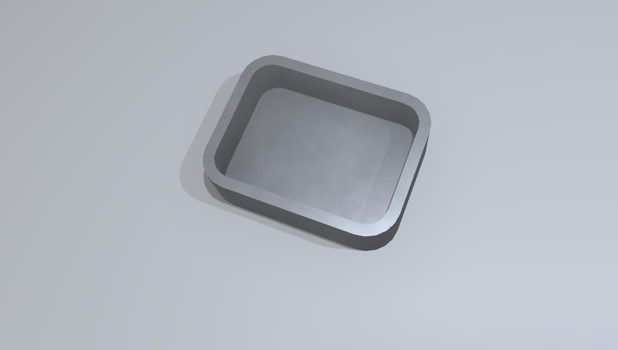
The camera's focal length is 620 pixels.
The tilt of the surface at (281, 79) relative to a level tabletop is 90 deg.
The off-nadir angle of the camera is 22 deg.
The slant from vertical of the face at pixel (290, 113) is 90 deg.
